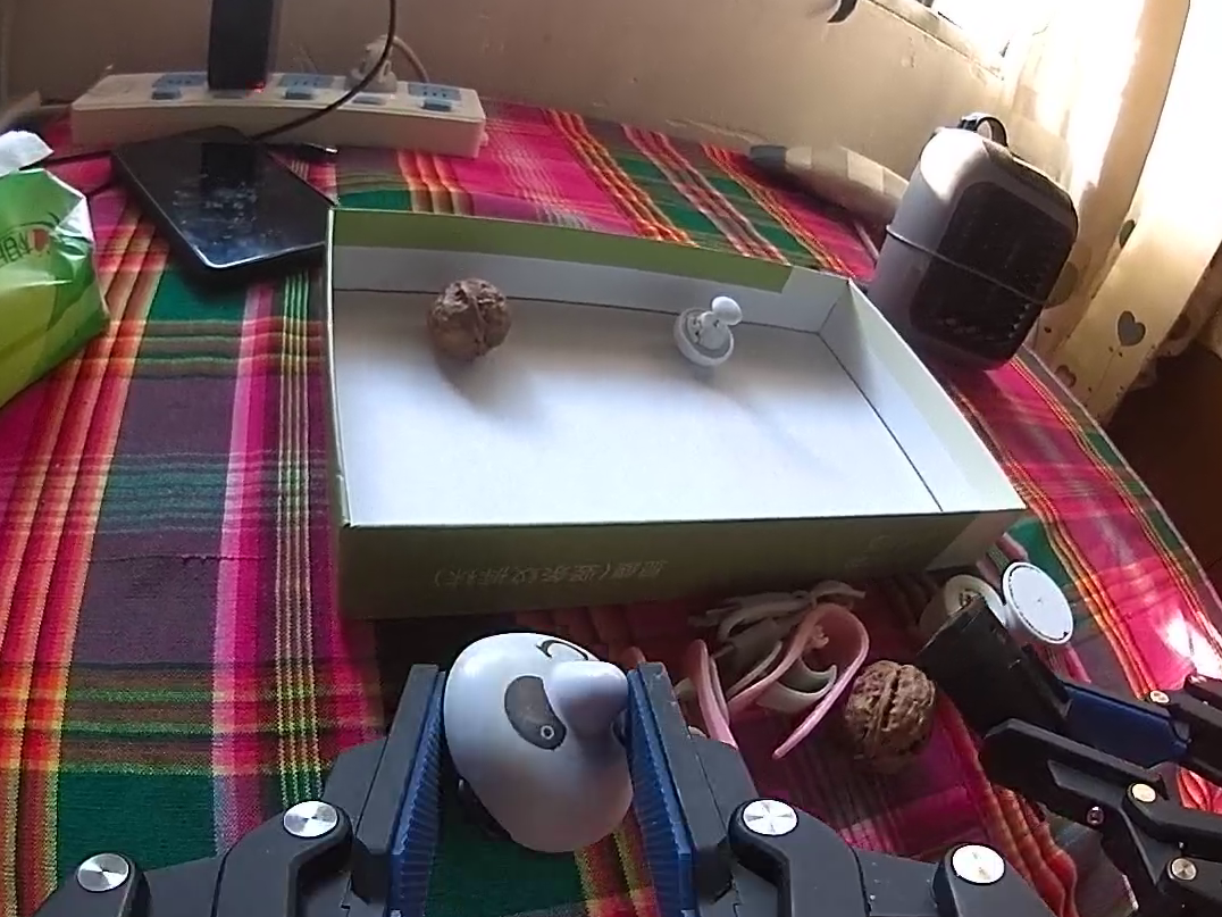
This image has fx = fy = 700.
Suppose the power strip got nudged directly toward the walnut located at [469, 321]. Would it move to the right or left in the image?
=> Right
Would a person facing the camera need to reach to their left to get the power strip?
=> No
